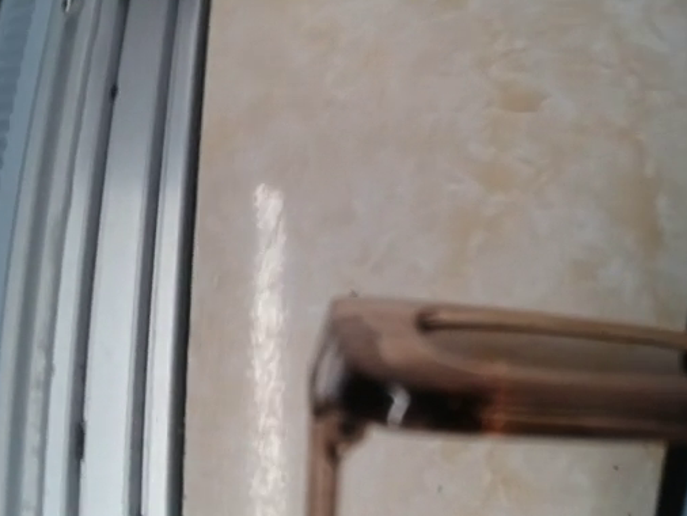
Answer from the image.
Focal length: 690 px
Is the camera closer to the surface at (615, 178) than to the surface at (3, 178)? Yes
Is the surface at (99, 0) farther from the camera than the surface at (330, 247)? Yes
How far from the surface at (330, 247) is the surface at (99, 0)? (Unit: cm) Approximately 19.4 centimeters
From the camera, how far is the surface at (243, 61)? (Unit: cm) Approximately 31.5 centimeters
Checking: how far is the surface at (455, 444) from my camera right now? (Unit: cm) Approximately 24.6 centimeters
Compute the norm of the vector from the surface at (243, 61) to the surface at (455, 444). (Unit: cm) Approximately 19.4 centimeters
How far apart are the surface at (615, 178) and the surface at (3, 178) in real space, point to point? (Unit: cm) Approximately 28.3 centimeters
